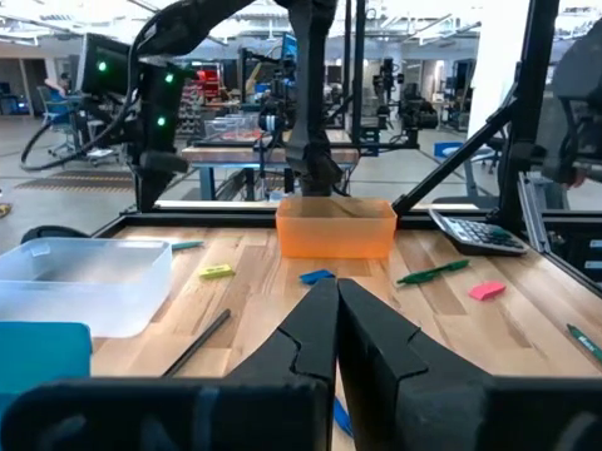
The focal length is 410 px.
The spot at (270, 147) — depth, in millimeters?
1775 millimeters
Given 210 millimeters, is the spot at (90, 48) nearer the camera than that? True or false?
false
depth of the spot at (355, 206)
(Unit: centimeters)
71.4 centimeters
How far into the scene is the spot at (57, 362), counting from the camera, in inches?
13.4 inches
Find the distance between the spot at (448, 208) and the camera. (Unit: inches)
32.3 inches
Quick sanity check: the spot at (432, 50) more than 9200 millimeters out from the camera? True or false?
false
